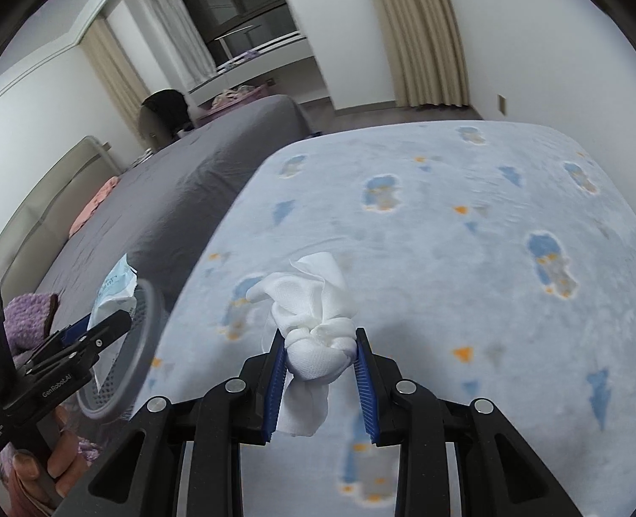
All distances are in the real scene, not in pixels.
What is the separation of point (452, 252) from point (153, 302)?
39.6 centimetres

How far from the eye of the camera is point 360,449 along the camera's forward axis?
15.1 centimetres

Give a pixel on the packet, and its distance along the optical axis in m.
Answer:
(113, 288), 0.164 m

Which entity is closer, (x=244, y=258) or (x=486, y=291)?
(x=486, y=291)

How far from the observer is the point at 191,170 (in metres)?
0.695

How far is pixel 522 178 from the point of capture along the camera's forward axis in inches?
10.56

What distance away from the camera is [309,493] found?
13.6cm

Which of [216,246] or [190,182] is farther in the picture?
[190,182]

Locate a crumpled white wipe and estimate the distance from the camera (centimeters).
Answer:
(314,324), 10.3 centimeters

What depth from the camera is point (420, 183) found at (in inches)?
12.78

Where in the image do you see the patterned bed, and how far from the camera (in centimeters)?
(445, 243), 24.8 centimeters

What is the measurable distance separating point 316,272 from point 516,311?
183mm

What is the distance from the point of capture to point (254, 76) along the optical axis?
1.916 m

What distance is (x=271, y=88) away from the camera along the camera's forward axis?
7.426 ft

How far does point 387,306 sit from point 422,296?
0.034 meters

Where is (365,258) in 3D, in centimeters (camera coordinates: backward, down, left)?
(-27.0, 0.0, -5.0)

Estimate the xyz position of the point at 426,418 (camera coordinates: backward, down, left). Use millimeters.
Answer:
(-57, 43, -30)

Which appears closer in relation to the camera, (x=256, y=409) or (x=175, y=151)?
(x=256, y=409)

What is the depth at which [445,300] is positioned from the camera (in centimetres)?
20.8

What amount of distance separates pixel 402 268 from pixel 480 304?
8.5 centimetres
